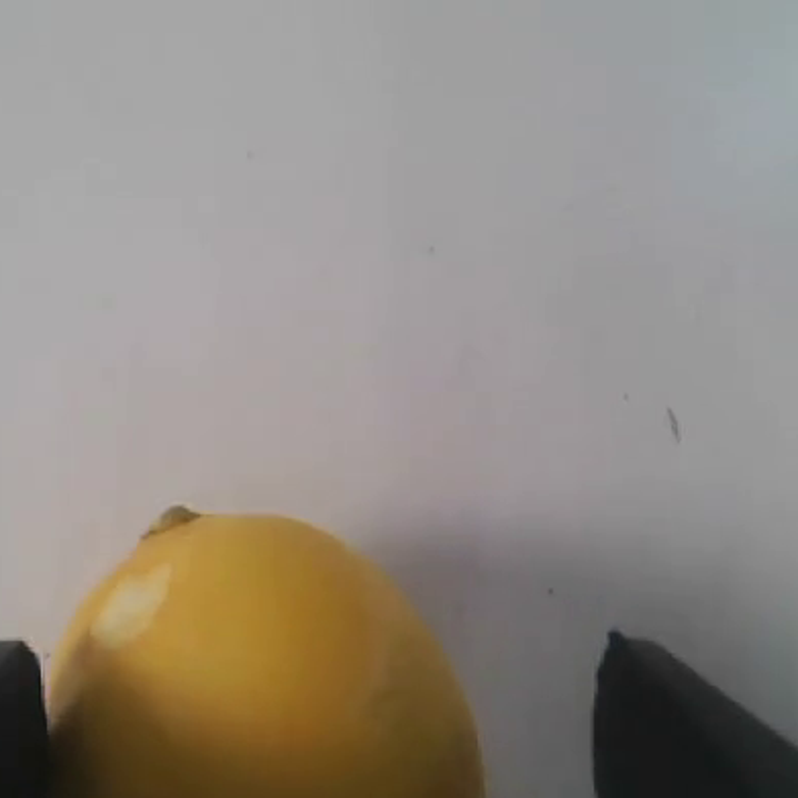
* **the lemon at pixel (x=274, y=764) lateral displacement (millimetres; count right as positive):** -5
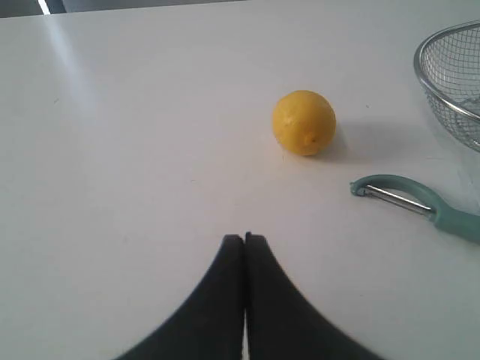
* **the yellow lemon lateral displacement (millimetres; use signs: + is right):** 49
